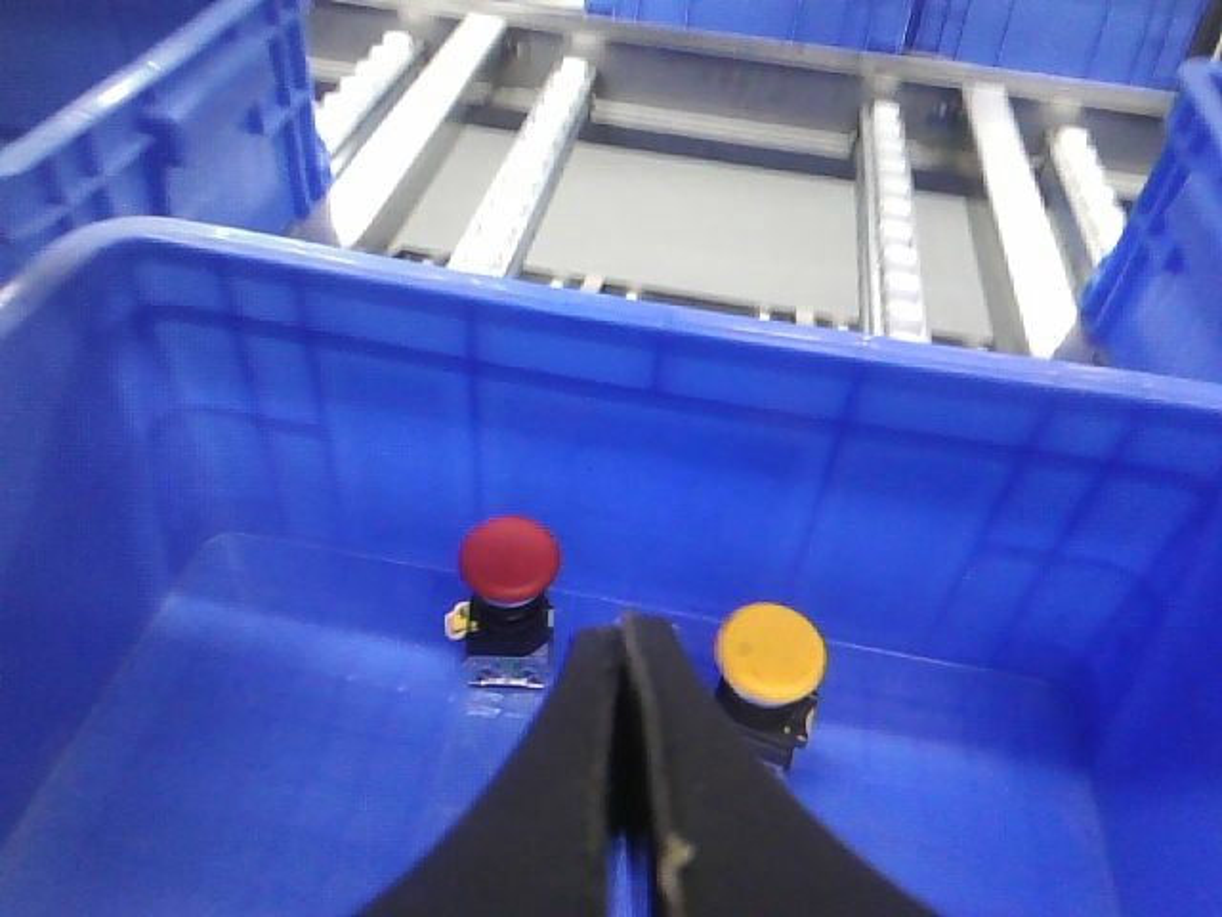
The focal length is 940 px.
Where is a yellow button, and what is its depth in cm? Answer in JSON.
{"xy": [770, 650], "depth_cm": 32.9}
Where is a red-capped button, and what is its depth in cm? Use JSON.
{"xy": [506, 554], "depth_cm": 35.3}
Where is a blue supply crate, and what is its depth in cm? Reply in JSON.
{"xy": [188, 125], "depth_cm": 46.4}
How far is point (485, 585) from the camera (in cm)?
34.5
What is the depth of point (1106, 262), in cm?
61.4
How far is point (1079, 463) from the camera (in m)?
0.34
